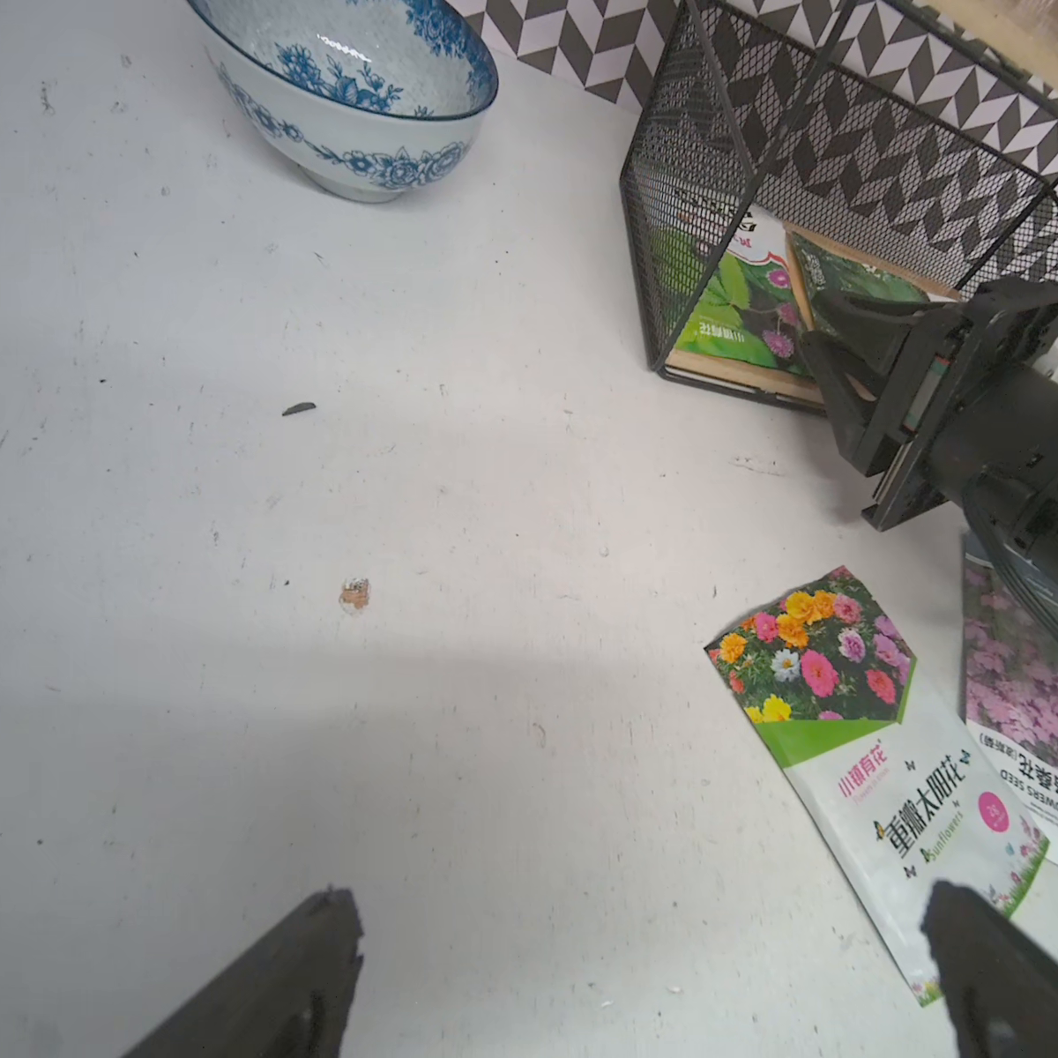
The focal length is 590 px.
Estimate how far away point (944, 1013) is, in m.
0.217
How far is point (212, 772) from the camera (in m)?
0.166
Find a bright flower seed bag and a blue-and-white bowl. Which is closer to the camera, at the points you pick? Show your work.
Bright flower seed bag: pixel (909, 802), depth ≈ 25.3 cm
Blue-and-white bowl: pixel (362, 82), depth ≈ 28.9 cm
Depths: 25.3 < 28.9
Answer: bright flower seed bag
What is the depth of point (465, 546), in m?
0.226
